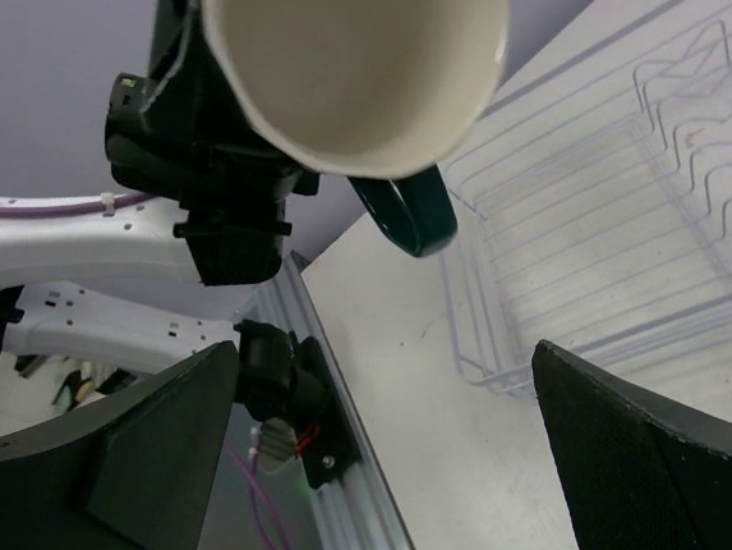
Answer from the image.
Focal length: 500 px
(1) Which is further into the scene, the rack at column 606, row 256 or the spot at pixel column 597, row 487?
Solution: rack at column 606, row 256
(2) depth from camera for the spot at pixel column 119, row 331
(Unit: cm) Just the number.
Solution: 46.8
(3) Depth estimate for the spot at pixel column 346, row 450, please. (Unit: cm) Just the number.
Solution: 55.1
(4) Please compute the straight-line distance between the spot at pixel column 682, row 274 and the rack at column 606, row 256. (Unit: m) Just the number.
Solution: 0.072
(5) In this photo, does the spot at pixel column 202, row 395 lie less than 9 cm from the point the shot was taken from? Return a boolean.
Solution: false
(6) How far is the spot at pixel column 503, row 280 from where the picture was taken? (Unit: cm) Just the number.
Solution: 55.0
